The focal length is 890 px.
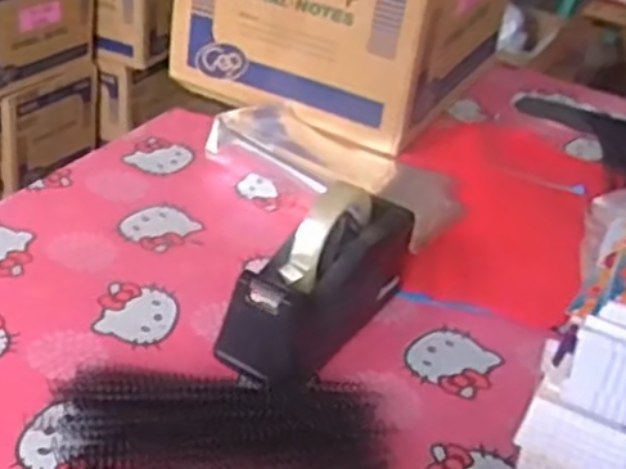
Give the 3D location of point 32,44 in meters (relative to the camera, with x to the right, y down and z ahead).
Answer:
(-0.727, -0.494, 2.214)

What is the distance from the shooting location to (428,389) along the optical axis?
0.77 m

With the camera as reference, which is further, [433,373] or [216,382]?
[433,373]

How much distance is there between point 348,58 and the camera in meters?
1.08

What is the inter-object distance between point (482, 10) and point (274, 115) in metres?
0.35

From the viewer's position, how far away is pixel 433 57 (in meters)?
1.12

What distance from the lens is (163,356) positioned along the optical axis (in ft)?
2.45

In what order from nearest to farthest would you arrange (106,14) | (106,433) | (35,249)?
(106,433)
(35,249)
(106,14)

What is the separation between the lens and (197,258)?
2.862ft

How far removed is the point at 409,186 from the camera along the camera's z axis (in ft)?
3.62

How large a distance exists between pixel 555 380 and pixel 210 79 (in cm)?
72.6

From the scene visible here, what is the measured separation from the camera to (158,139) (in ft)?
3.52

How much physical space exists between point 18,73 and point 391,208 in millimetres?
1657

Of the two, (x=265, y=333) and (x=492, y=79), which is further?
(x=492, y=79)

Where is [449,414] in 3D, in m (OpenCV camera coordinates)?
(0.109, 0.146, 0.745)

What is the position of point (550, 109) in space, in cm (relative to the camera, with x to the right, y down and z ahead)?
(34.2, -18.3, 133.4)

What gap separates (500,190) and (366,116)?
0.18m

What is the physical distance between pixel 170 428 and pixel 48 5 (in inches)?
71.69

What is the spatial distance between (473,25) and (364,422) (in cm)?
73.8

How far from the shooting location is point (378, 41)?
1058 mm

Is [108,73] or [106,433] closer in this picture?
[106,433]

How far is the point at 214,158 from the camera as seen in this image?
101.7 centimetres

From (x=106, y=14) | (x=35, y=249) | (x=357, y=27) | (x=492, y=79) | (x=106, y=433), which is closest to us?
(x=106, y=433)
